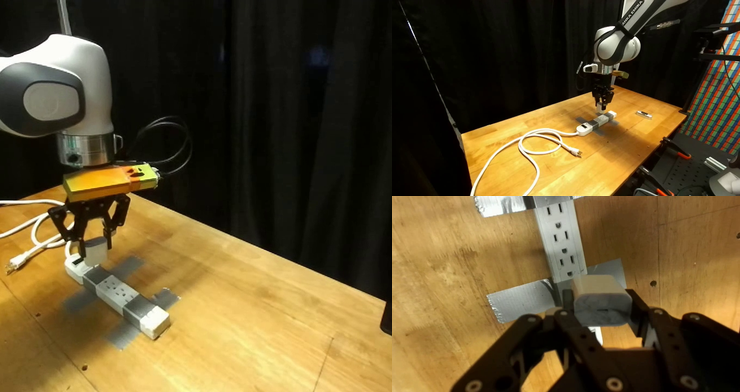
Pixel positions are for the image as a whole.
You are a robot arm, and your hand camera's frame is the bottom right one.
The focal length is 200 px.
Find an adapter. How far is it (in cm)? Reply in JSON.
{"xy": [601, 297], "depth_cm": 14.6}
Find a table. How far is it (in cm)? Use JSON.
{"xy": [473, 250], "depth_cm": 24.6}
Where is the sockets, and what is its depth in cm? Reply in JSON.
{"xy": [564, 251], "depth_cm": 23.8}
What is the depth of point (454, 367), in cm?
30.7
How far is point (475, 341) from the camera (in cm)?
29.4
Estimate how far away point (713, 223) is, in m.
0.279
